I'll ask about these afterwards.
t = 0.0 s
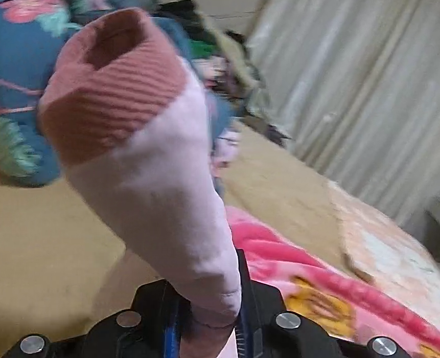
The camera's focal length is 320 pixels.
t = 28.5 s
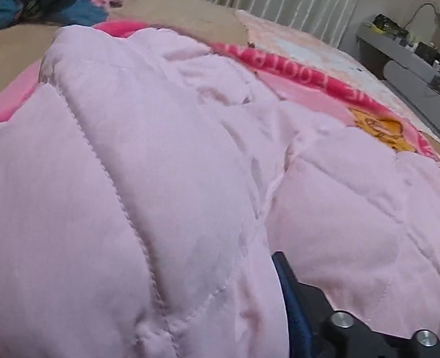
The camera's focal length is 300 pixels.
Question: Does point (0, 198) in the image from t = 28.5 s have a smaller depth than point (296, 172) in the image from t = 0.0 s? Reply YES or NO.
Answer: YES

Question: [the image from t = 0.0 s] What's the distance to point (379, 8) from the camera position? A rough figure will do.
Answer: approx. 2.2 m

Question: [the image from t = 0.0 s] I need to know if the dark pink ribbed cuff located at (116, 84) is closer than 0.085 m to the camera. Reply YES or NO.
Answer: YES

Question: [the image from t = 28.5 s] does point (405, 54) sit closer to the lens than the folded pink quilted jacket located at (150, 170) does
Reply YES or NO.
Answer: NO

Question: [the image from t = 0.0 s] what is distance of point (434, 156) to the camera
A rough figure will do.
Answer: approx. 2.4 m

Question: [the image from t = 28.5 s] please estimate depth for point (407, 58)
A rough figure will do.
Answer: approx. 1.9 m

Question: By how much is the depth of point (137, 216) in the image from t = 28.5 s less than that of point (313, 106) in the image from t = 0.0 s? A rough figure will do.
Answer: 2.5 m

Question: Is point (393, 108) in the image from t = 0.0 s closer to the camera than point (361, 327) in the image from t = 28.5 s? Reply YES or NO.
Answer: NO

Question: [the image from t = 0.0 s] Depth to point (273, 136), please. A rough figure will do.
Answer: approx. 2.5 m

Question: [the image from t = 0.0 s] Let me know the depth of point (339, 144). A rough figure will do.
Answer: approx. 2.6 m

